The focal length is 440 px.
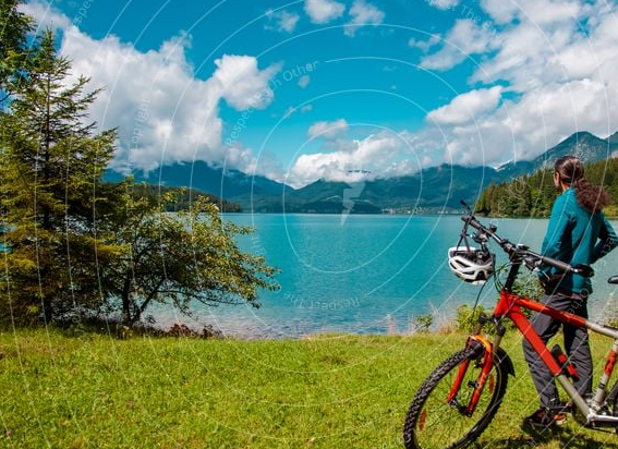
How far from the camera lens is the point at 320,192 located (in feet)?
128

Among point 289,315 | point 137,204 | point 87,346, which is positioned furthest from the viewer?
point 289,315

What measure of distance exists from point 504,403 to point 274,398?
109 inches

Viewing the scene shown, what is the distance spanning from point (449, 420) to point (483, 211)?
78.9 inches

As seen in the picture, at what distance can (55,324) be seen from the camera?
36.0 feet

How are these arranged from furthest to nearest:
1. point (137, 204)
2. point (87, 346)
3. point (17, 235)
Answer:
point (137, 204) → point (17, 235) → point (87, 346)

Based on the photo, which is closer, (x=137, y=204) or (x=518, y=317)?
(x=518, y=317)

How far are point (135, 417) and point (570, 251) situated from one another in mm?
4720

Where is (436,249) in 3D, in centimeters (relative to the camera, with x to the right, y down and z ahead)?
(1130, 218, 3819)

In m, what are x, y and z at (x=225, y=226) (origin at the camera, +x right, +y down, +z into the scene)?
(-3.07, 0.07, 16.95)

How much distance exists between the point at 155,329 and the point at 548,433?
38.3 ft

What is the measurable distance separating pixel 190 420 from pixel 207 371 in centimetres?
187

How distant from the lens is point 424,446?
396cm

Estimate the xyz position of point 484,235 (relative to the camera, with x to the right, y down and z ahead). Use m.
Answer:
(1.54, 0.10, 3.76)

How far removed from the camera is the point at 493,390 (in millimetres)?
4079

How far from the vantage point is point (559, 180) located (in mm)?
4258

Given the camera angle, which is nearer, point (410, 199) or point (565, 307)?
point (565, 307)

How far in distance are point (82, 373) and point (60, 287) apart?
5.56 meters

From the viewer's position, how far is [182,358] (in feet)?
23.5

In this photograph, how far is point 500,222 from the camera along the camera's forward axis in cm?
5542

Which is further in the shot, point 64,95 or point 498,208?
point 64,95

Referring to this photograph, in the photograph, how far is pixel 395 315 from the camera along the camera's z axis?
1940 cm

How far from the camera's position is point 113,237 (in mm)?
12154
